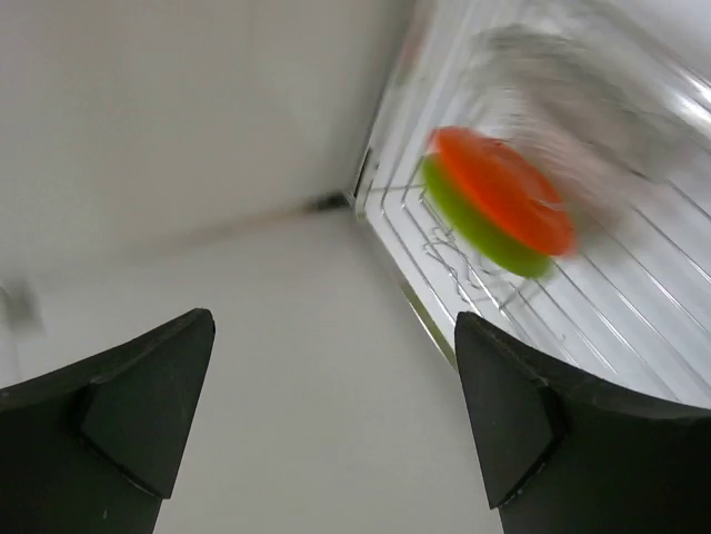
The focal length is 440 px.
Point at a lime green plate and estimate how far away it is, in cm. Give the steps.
Position in the image: (494, 244)
Endpoints: (421, 172), (539, 276)
Size in the image = √((539 - 421)² + (276 - 172)²) = 157 px
Physical size ≈ 12.8 cm
Distance = focal length × physical size / size in the image = 440 × 12.8 / 157 = 35.9 cm
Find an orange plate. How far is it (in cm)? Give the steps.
Position in the image: (494, 178)
Endpoints: (435, 129), (572, 243)
Size in the image = √((572 - 435)² + (243 - 129)²) = 178 px
Physical size ≈ 14.1 cm
Distance = focal length × physical size / size in the image = 440 × 14.1 / 178 = 34.9 cm
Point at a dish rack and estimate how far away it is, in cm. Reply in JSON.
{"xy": [620, 310], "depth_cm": 38.8}
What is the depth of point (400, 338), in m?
0.68
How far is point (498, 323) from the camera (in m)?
0.53
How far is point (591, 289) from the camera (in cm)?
40.8
